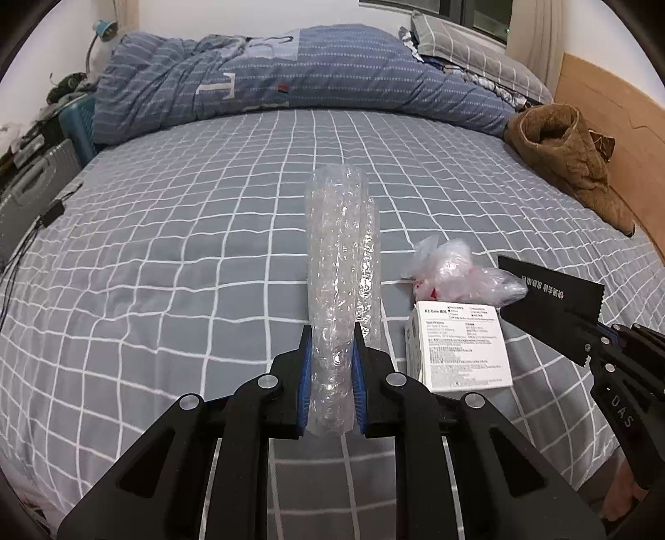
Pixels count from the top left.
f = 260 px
In this image, the depth of the grey checked bed at [187, 257] is roughly 0.236 metres.
Looking through the camera, the packet at [548, 300] is about 0.137 metres away.
The rolled blue quilt at [290, 79] has a depth from the camera of 0.549 metres.
The packet at [548, 300] lies at a distance from the white box at [462, 344] of about 0.079 metres.
Going straight from the spot at pixel [171, 133] to the grey checked bed at [187, 257] covers 0.606 metres.
Measured in 3D, the distance from the spot at pixel [203, 228] to the rolled blue quilt at [290, 79] is 0.558 metres.
The actual distance between the spot at pixel [295, 104] and the spot at pixel [148, 380] is close to 0.753 metres.
Looking through the camera, the white box at [462, 344] is about 0.150 metres away.
